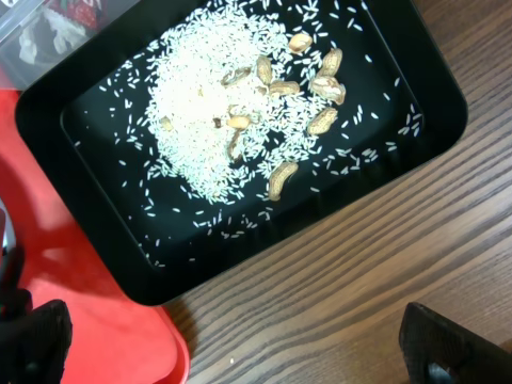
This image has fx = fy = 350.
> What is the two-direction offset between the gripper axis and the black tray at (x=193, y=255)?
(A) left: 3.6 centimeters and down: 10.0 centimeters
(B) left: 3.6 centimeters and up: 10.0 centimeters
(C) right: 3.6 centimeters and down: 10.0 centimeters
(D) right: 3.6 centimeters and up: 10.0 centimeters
A
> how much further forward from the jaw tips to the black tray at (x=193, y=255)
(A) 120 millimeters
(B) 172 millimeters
B
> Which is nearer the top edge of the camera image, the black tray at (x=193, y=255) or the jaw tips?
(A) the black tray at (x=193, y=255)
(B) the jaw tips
A
